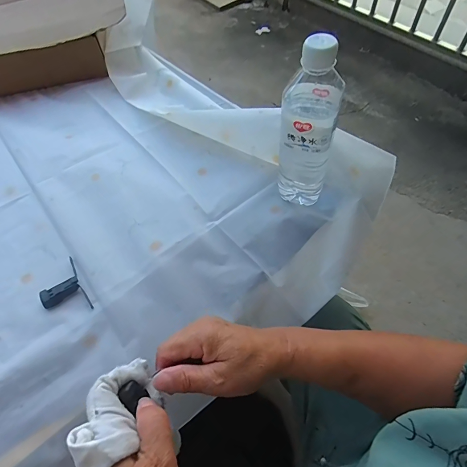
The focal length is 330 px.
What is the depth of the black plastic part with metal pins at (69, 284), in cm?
40.8
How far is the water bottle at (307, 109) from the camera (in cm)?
38.9
